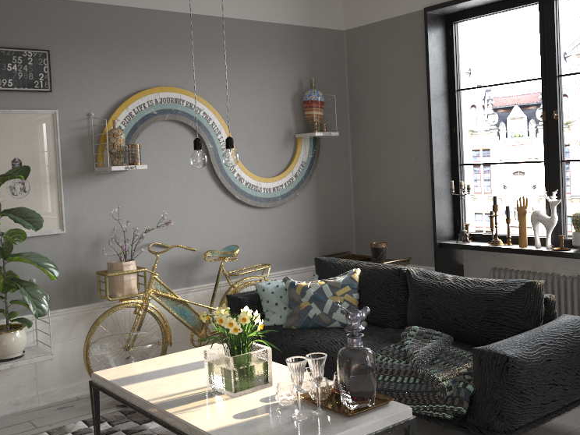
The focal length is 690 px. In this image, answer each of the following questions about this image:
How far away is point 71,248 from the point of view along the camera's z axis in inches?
182

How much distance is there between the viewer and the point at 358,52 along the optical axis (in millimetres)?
5914

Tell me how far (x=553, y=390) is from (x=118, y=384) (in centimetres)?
201

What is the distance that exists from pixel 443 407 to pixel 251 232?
2613 mm

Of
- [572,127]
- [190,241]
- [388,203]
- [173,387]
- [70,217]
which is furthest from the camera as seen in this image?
[572,127]

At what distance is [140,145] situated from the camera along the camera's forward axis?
4888mm

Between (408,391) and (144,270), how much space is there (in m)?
2.05

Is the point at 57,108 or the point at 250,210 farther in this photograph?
the point at 250,210

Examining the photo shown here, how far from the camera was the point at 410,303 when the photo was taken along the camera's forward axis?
4.18 meters

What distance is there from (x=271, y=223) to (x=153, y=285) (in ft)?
4.02

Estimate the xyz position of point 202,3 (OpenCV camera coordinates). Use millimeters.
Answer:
(-660, -1611, 5152)

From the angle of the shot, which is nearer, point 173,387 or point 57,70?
point 173,387

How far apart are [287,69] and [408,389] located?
10.2 feet

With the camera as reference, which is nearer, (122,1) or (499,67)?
(122,1)

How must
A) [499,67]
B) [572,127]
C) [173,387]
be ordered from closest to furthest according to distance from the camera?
[173,387] → [572,127] → [499,67]

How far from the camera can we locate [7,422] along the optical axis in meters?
4.25

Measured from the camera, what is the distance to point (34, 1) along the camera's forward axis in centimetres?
441

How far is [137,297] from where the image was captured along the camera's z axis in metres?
4.89

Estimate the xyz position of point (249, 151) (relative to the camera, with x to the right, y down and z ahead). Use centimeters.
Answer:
(-32, -52, 546)

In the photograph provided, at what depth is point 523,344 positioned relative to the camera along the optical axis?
3208 mm

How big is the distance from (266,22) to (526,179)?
36.9 meters

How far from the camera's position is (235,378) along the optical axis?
2902mm

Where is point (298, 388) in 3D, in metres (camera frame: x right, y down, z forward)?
(0.03, 0.64, 2.62)
